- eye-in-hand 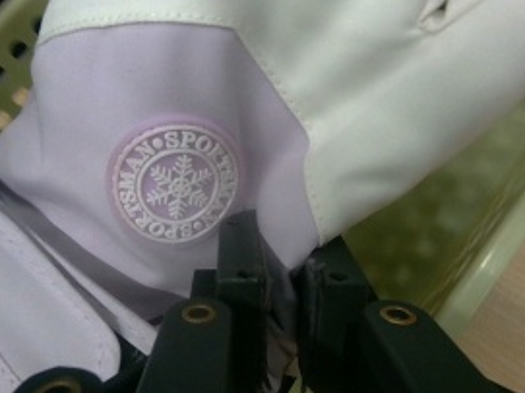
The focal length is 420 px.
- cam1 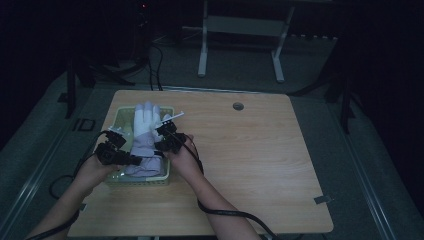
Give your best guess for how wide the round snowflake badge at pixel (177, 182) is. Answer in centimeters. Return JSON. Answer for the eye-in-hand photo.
{"estimate_cm": 2.6}
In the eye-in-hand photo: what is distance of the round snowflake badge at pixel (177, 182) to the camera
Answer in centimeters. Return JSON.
{"estimate_cm": 8.8}
